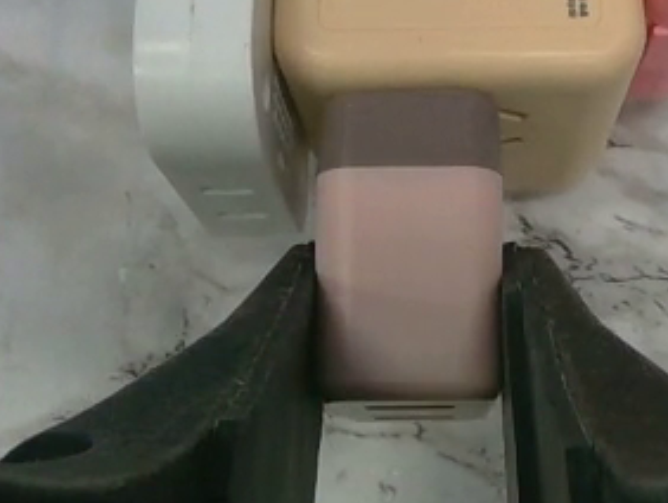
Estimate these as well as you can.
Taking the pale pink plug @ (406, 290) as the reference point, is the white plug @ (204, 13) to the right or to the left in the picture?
left
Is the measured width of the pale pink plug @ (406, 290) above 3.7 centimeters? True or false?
false
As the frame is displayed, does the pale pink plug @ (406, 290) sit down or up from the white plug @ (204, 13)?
down
